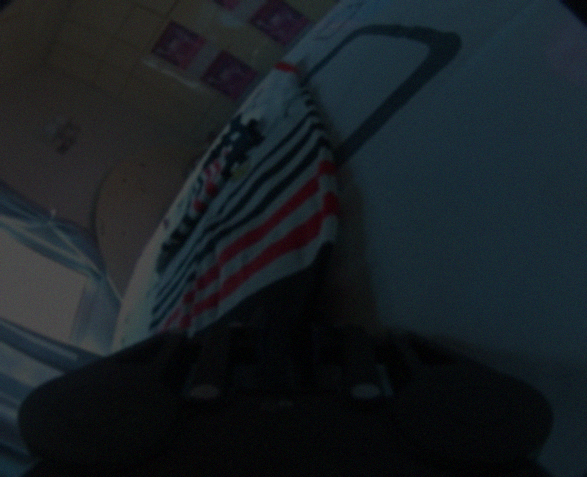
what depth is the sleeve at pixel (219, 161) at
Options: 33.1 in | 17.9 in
17.9 in
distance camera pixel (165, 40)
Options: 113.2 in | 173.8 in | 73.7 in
73.7 in
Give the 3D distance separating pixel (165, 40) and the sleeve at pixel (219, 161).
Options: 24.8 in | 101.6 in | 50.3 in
101.6 in
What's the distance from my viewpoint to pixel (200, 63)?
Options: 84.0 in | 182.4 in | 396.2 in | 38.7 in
84.0 in
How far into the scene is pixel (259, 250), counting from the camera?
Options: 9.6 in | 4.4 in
9.6 in
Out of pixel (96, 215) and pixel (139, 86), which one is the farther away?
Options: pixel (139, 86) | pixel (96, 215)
pixel (139, 86)
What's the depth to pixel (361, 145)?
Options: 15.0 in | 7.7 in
7.7 in
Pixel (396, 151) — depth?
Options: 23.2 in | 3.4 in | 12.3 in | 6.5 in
6.5 in
